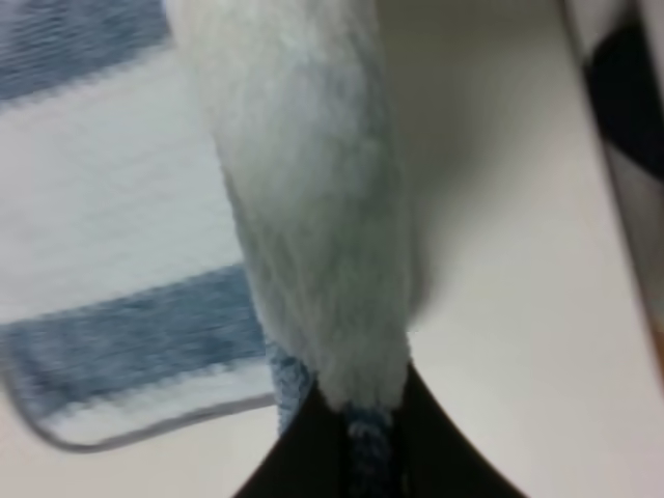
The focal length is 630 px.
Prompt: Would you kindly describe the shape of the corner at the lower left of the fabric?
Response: The corner is rounded.

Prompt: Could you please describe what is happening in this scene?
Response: A dark gripper at the bottom of the view is holding up part of a soft, fuzzy piece of fabric. Blue and white striped fabric with a grey edge lies on a pale surface to the left. The image is rather blurry, and a dark object is partly visible at the upper right.

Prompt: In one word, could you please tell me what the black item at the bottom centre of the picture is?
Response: Gripper

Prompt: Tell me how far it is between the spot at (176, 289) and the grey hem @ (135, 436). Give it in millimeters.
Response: Somewhere around 74 millimetres.

